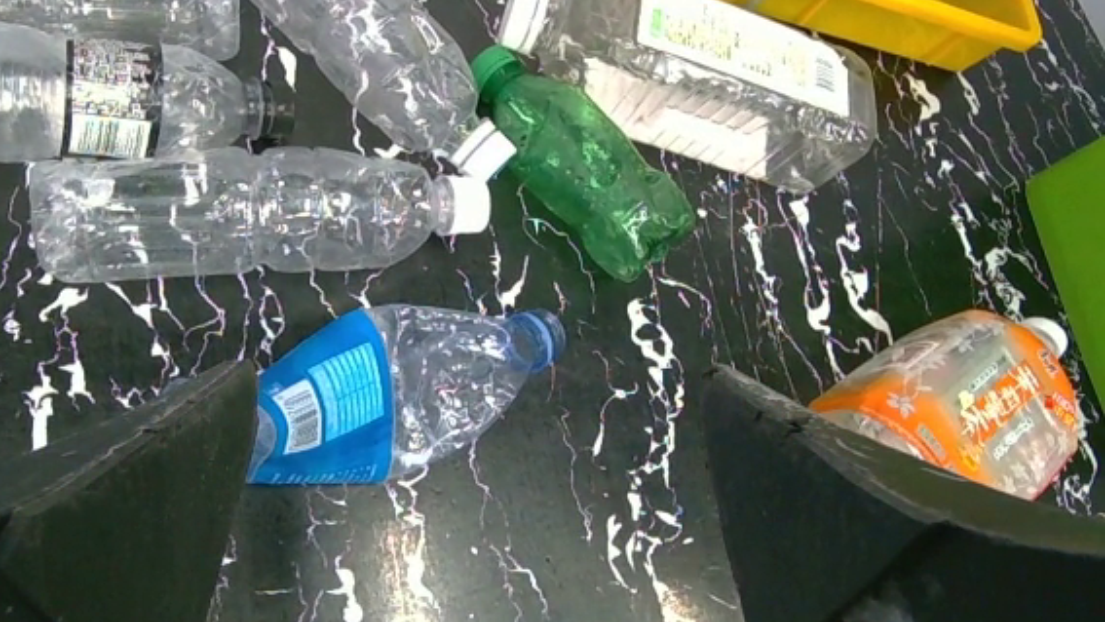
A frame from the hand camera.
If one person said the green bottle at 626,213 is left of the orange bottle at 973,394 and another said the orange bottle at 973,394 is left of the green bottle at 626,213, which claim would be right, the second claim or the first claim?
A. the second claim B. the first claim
B
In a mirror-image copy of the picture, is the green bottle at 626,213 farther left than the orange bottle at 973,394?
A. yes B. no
B
